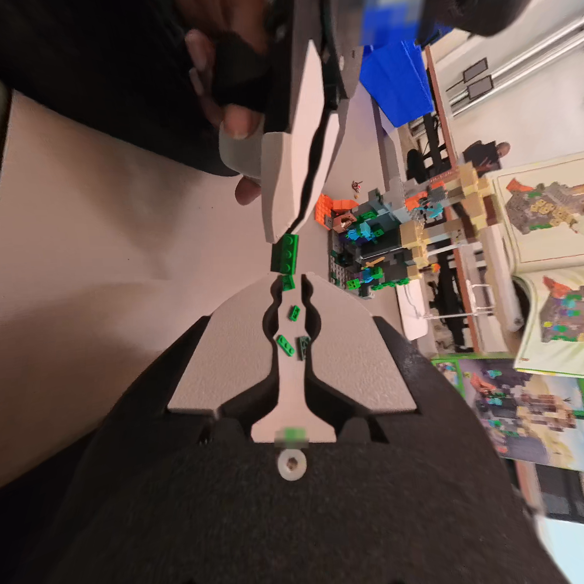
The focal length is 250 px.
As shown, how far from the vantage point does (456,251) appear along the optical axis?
1.530 meters

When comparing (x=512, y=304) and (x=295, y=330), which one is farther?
(x=512, y=304)

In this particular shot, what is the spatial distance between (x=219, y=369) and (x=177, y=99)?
212 millimetres

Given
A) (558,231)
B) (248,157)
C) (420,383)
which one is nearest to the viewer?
(420,383)

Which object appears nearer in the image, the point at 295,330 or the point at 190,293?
the point at 190,293

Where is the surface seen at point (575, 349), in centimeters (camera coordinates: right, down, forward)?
(43.1, 8.8, 37.2)

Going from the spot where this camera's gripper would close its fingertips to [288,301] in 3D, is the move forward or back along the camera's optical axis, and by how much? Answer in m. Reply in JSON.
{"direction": "forward", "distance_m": 0.116}

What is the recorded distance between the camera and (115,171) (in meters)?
0.162

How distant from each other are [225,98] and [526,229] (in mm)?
528

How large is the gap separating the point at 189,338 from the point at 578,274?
1.825 ft

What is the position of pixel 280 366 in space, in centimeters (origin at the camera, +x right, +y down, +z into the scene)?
(-1.1, 7.2, 23.5)

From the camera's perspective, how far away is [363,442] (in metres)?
0.056

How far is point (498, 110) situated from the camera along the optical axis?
12.751 feet

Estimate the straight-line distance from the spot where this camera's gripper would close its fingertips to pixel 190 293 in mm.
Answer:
86

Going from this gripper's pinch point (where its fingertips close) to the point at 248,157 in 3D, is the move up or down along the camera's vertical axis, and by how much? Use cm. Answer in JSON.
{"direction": "up", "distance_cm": 6.6}

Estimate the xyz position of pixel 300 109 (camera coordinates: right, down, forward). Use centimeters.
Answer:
(0.4, -8.7, 11.6)

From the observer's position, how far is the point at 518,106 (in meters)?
3.731

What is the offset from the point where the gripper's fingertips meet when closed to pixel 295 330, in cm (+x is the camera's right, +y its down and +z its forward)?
(0.4, 5.0, 11.6)

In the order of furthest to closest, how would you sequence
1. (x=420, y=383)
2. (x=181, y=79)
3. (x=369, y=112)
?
(x=369, y=112) > (x=181, y=79) > (x=420, y=383)

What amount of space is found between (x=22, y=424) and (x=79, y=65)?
19.5 centimetres

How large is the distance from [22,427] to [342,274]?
314 mm

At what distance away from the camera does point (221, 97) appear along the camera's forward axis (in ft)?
0.408

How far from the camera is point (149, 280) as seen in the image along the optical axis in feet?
0.539

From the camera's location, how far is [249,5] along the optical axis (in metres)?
0.113

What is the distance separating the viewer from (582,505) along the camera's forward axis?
153.6 cm

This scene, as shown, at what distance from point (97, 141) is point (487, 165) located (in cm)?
300.1
